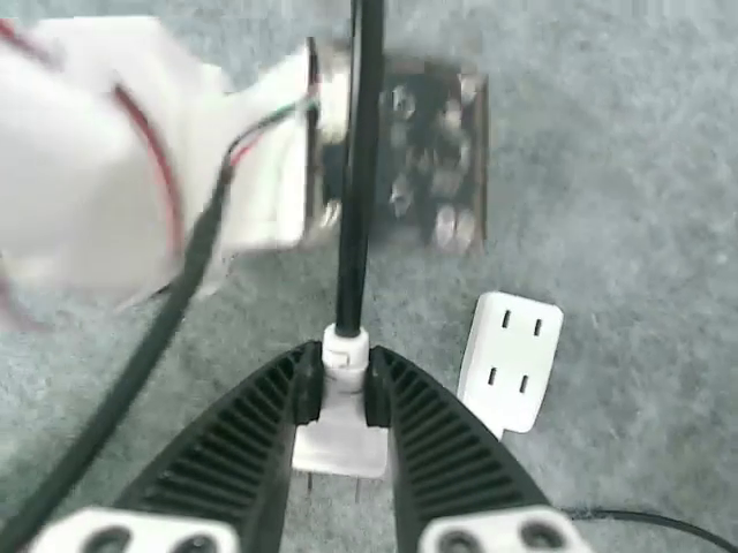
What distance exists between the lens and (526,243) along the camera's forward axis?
217 millimetres

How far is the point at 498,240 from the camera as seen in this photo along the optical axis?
0.218 meters

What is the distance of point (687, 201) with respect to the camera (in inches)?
8.42

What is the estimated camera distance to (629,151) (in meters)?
0.216

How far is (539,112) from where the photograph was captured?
0.220 meters

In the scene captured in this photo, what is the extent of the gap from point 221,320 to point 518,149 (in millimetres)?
145

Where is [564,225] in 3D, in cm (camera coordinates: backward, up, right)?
(-21.7, 1.9, 8.3)

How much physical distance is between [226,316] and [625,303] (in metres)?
0.165

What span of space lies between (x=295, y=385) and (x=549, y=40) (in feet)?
0.616

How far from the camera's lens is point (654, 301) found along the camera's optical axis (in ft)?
0.697

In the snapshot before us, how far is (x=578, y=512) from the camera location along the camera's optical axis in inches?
8.27

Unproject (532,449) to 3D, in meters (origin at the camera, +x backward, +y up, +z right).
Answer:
(-0.213, -0.072, 0.068)

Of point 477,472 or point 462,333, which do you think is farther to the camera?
point 462,333

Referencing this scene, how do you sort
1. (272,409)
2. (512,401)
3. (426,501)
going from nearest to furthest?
(426,501)
(272,409)
(512,401)

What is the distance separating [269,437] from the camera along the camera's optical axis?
97 millimetres

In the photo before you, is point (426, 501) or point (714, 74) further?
point (714, 74)

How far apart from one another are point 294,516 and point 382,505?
3.7 centimetres
